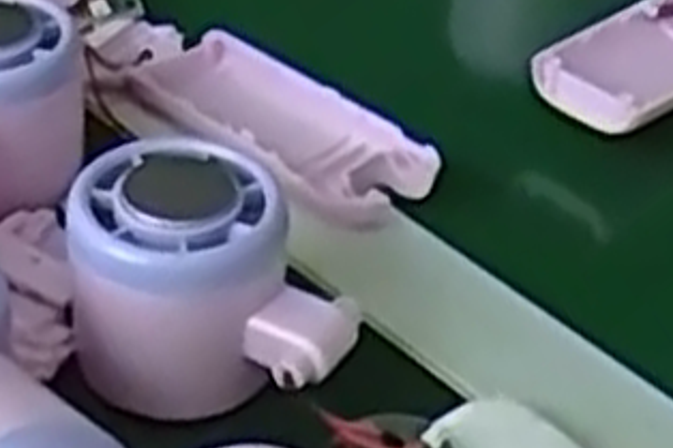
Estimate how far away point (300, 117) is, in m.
0.492
